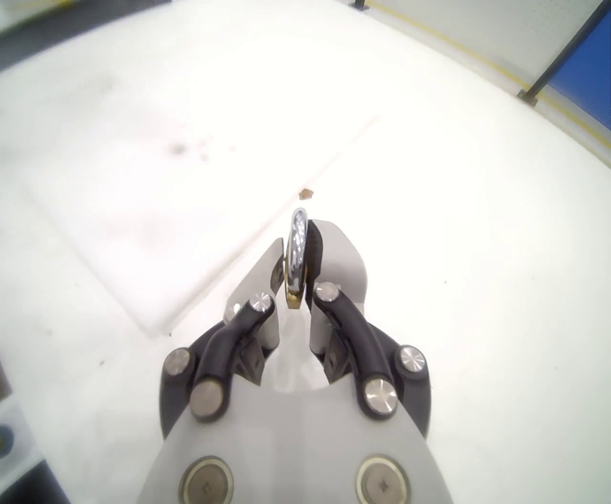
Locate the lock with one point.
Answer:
(297,234)

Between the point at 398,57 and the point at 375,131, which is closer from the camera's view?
the point at 375,131

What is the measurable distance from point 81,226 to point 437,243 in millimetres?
288

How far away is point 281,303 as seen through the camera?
162 millimetres

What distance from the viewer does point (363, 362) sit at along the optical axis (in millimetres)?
62

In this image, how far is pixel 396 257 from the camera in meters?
0.182

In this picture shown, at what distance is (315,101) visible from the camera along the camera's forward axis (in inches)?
9.92

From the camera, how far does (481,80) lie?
1.014 ft

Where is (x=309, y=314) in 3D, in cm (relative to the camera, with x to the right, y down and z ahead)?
(0.6, 4.9, 16.0)

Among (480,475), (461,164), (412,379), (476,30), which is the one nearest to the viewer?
(412,379)

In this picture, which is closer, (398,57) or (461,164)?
(461,164)

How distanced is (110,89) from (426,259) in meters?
0.376

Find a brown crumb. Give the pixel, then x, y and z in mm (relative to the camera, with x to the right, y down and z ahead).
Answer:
(305, 194), at (4, -43, 200)

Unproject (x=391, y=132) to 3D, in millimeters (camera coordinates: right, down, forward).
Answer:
(97, -119, 241)

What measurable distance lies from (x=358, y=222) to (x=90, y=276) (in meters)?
0.205

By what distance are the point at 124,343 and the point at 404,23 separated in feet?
7.996

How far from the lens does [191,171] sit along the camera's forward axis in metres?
0.202

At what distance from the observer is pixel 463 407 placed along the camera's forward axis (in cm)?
14.1

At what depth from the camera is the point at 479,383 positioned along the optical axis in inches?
5.79

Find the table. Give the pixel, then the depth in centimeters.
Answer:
[478, 238], 19.4 centimeters
